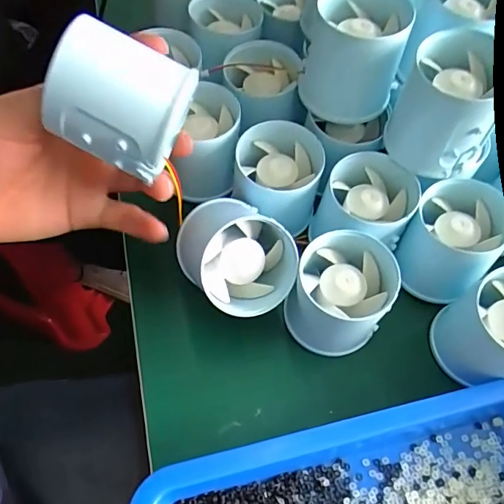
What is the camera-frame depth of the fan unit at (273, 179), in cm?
27.7
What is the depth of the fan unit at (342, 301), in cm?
25.2
